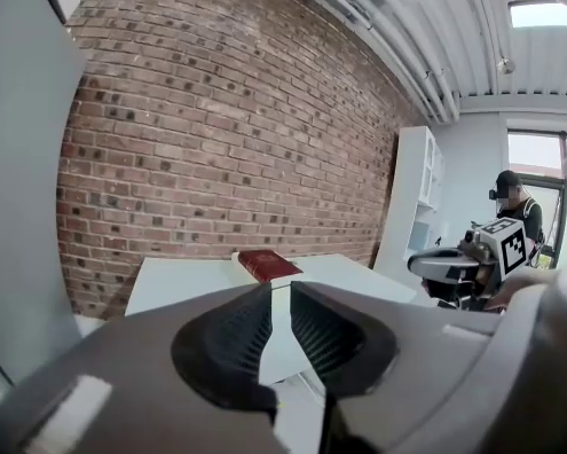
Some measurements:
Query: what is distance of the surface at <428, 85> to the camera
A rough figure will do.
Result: roughly 113 cm
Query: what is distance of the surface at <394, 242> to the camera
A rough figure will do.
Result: roughly 142 cm
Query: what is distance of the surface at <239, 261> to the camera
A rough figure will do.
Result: roughly 71 cm
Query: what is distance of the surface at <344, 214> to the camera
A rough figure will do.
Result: roughly 124 cm
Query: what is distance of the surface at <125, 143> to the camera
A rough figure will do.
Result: roughly 49 cm
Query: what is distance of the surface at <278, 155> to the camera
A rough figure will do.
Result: roughly 84 cm
